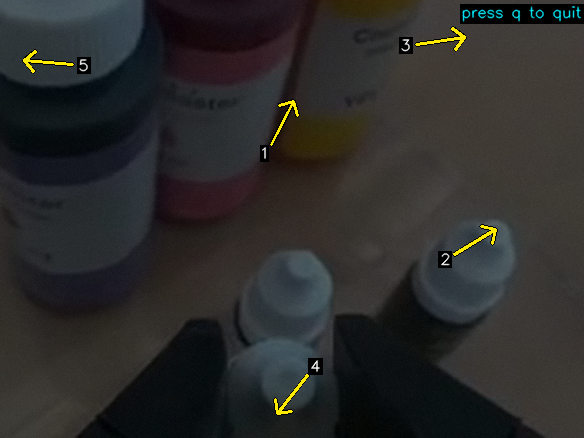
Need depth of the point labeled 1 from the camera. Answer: Approx. 8.3 inches
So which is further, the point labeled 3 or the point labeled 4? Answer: The point labeled 3
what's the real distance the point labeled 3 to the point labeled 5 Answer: Approx. 7.2 inches
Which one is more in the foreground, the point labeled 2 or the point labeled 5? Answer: The point labeled 5
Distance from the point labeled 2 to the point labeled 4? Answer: Approx. 2.9 inches
